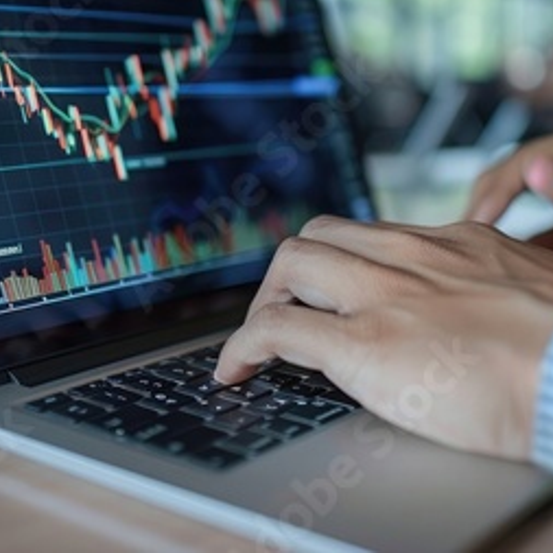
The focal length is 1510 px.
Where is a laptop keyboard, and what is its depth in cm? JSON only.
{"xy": [199, 407], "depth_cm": 86.3}
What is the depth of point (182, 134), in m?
1.16
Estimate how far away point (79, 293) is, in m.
1.01
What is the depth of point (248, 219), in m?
1.21
